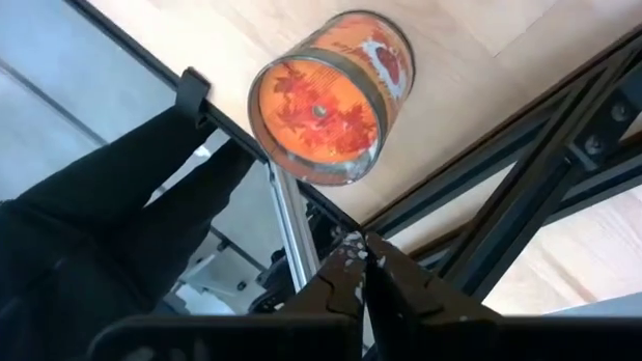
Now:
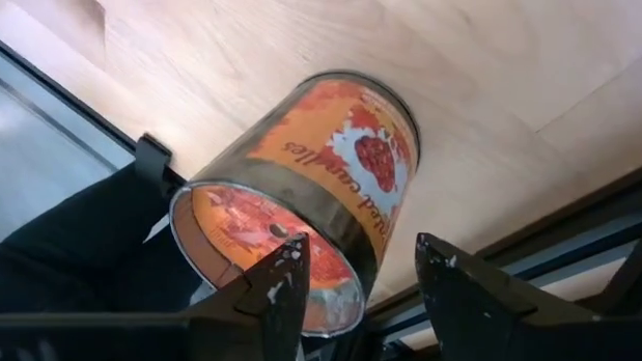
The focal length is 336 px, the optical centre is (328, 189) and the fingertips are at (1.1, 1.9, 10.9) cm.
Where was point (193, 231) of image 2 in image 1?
[257, 116]
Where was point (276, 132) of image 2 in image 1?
[325, 37]
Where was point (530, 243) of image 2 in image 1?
[483, 144]
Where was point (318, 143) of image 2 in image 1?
[353, 44]
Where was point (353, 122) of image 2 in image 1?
[373, 38]
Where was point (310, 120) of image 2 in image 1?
[346, 33]
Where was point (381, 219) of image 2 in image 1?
[391, 97]
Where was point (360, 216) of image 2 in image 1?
[380, 88]
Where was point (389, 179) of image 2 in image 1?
[396, 78]
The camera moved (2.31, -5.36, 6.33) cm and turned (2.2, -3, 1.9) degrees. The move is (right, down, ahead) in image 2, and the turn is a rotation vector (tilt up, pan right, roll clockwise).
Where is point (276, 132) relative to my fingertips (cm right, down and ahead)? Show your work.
In image 1: (325, 37)
Lens distortion: small
Corrected for the turn = (325, 37) rotated by (-2.2, 3, -1.9) degrees = (338, 52)
Shift in y = 52 - 132 = -80 px
Pixels from centre = 52 - 189 = -137 px
Depth = (focal length × move down - pixels from centre × move ahead) / shift = (336 × (-5.36) - (-137) × 6.33) / (-80) = (-1800.96 - (-867.21)) / (-80) = -933.75 / (-80) = 11.7 cm
Right of the camera = (x - centre x) × depth / focal length = (276 - 328) × 11.7 / 336 = -1.8 cm
Down from the camera = (y - centre y) × depth / focal length = (132 - 189) × 11.7 / 336 = -2.0 cm
Offset = (right, down, depth) - fingertips = (-1.8, -2.0, 11.7) - (1.1, 1.9, 10.9) = (-2.9, -3.9, 0.8) cm
Between the fingers? no
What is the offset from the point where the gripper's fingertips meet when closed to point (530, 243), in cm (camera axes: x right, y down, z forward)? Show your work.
In image 1: (483, 144)
Lens distortion: small
Corrected for the turn = (483, 144) rotated by (-2.2, 3, -1.9) degrees = (503, 151)
Shift in y = 151 - 243 = -92 px
Pixels from centre = 151 - 189 = -38 px
Depth = (focal length × move down - pixels from centre × move ahead) / shift = (336 × (-5.36) - (-38) × 6.33) / (-92) = (-1800.96 - (-240.54)) / (-92) = -1560.42 / (-92) = 17.0 cm
Right of the camera = (x - centre x) × depth / focal length = (530 - 328) × 17.0 / 336 = 10.2 cm
Down from the camera = (y - centre y) × depth / focal length = (243 - 189) × 17.0 / 336 = 2.7 cm
Offset = (right, down, depth) - fingertips = (10.2, 2.7, 17.0) - (1.1, 1.9, 10.9) = (9.1, 0.8, 6.1) cm
Between the fingers? no
